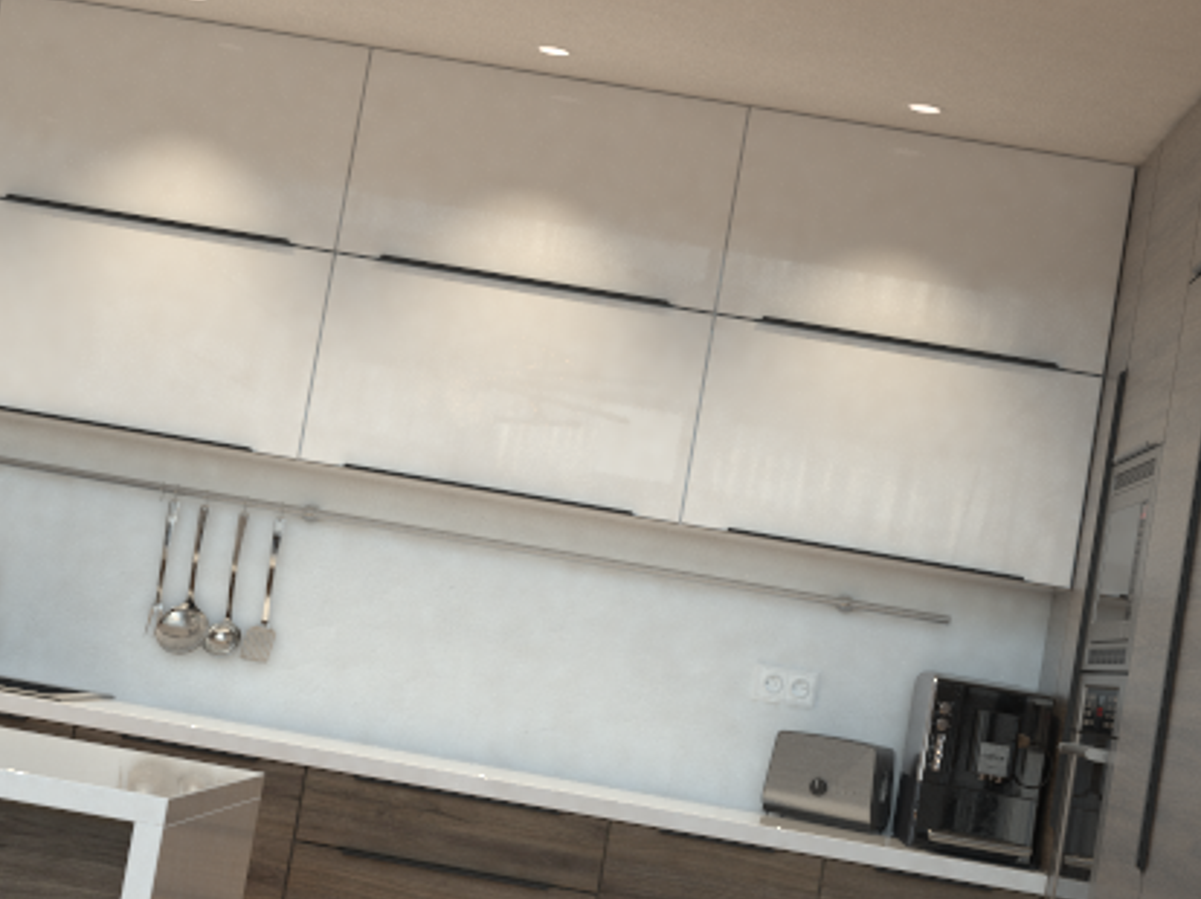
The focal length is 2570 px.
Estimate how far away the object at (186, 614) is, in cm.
599.3
